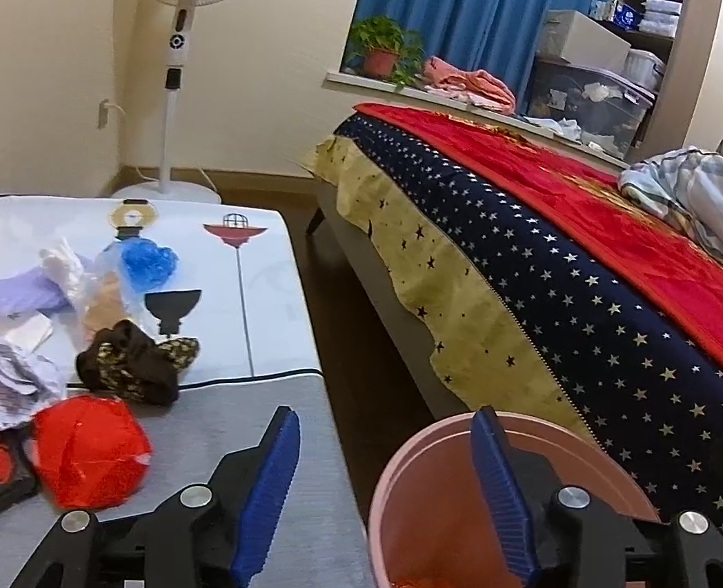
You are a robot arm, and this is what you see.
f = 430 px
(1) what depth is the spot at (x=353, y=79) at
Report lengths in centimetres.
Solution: Around 146 centimetres.
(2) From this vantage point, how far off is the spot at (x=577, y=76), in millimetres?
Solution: Depth: 1918 millimetres.
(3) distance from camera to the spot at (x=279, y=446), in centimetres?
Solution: Its depth is about 10 centimetres.
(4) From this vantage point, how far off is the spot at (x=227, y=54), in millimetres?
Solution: The depth is 1270 millimetres.
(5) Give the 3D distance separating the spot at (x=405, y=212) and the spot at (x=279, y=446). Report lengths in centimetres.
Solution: The distance is about 64 centimetres.
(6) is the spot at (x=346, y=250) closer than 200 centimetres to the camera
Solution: yes
